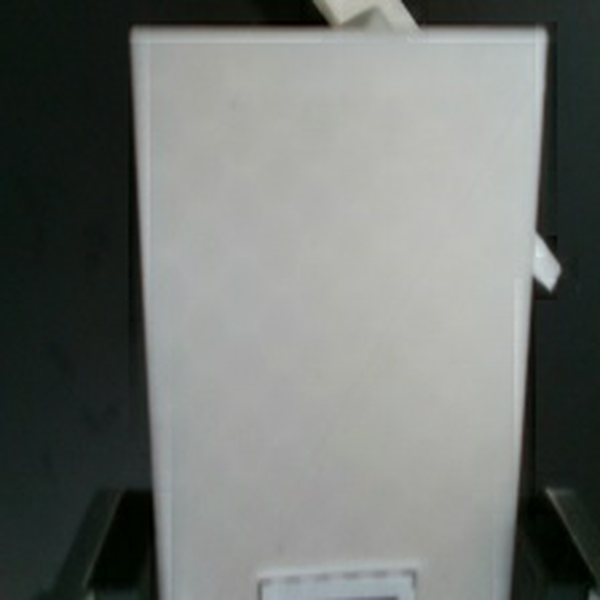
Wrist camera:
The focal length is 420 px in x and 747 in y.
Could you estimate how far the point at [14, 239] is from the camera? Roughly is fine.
9 inches.
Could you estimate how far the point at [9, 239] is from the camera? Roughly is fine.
9 inches.
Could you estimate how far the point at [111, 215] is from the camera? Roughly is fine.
9 inches.
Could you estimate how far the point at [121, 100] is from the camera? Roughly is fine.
9 inches.
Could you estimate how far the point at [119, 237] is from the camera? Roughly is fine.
9 inches.
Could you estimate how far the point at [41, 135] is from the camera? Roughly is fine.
9 inches.
